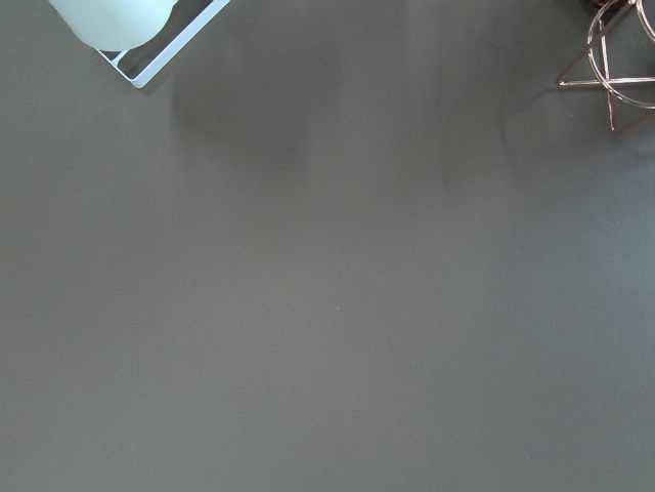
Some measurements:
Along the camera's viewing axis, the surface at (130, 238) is 39 centimeters out.
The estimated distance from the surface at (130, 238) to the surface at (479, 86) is 31 centimeters.
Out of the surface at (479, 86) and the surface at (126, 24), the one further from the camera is the surface at (479, 86).
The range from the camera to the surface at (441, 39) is 40 centimeters.
